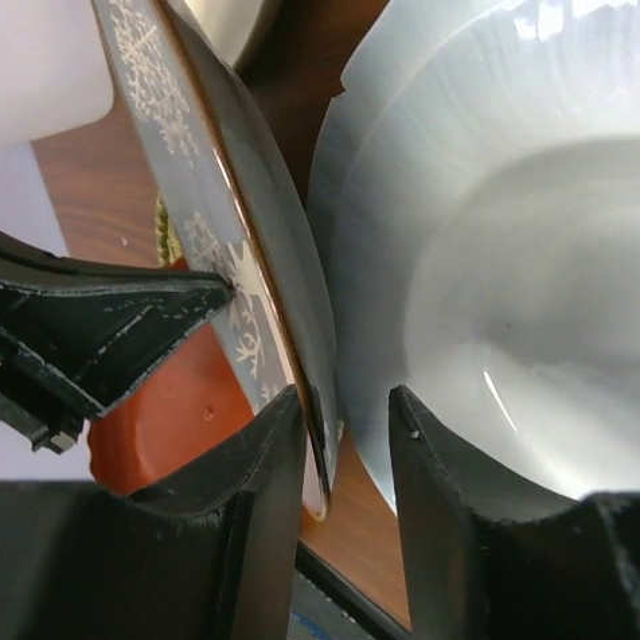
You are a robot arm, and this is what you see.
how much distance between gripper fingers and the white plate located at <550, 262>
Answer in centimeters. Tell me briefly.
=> roughly 6.5 cm
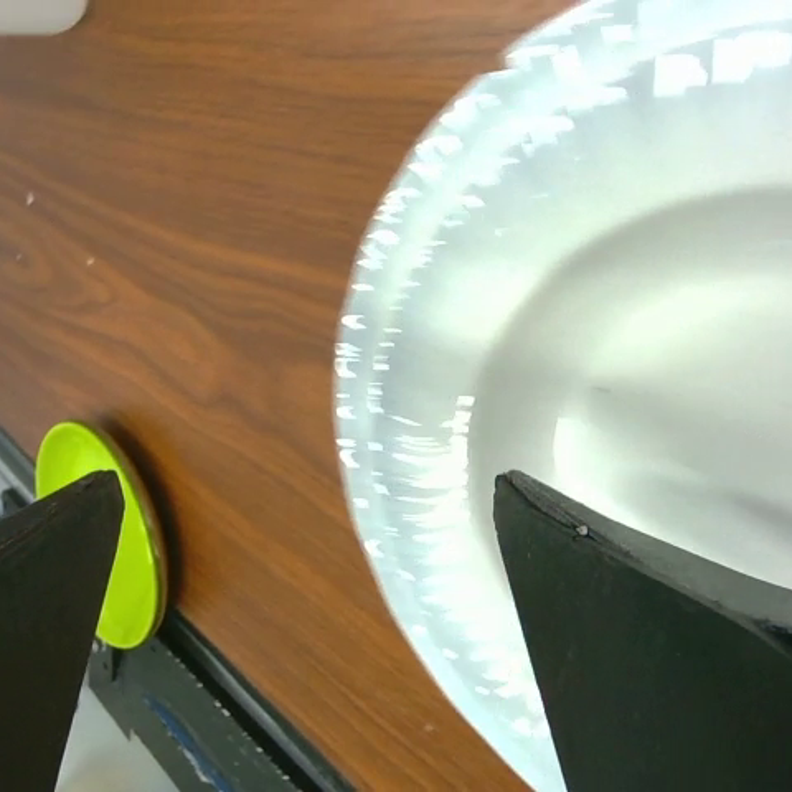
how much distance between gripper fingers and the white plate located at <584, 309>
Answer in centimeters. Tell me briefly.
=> roughly 8.1 cm
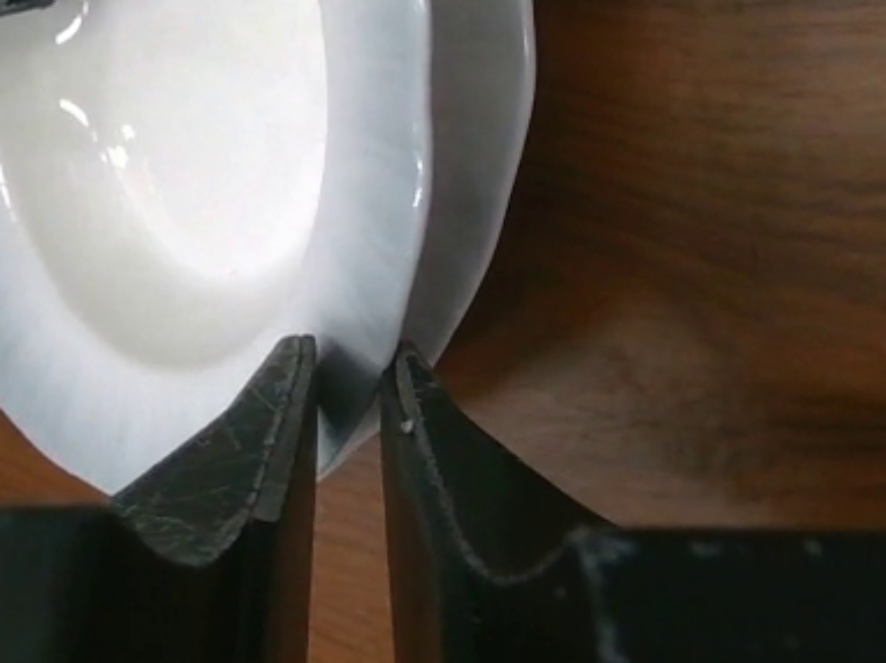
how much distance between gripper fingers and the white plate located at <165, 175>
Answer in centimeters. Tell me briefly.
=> roughly 9.3 cm
